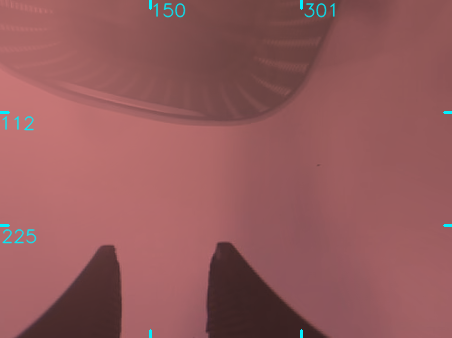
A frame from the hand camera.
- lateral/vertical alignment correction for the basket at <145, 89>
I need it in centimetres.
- Just 0.6 cm left and 1.3 cm up.
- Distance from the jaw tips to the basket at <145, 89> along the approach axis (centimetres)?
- Approximately 12.5 cm.
